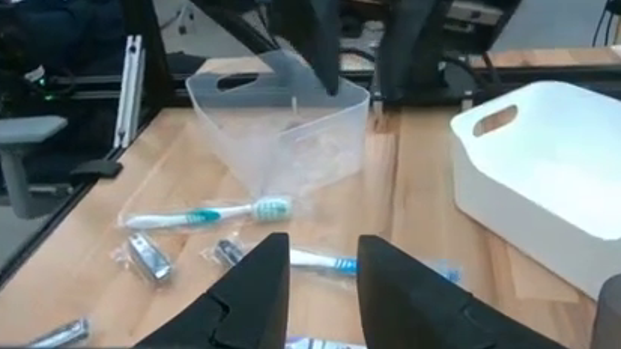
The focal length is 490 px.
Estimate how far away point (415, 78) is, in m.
0.614
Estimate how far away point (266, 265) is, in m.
0.086
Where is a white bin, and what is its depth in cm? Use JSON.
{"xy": [618, 190], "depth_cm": 42.1}
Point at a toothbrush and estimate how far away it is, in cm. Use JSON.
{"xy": [271, 209], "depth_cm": 46.1}
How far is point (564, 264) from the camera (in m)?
0.352
